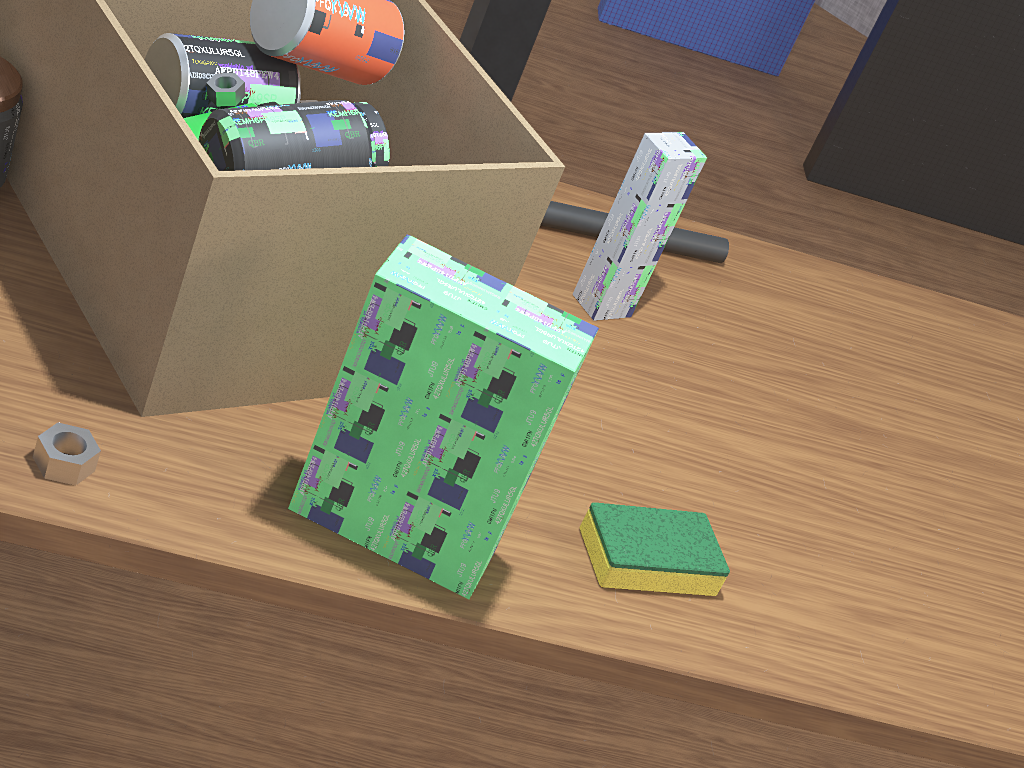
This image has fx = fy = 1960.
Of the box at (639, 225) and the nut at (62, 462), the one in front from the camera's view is the nut.
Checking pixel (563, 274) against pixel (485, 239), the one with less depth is pixel (485, 239).
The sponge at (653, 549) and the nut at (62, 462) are 1.5 feet apart.
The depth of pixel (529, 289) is 5.8 feet.
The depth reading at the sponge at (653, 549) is 4.9 feet.
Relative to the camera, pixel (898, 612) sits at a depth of 5.2 feet.
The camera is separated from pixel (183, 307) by 4.6 feet.
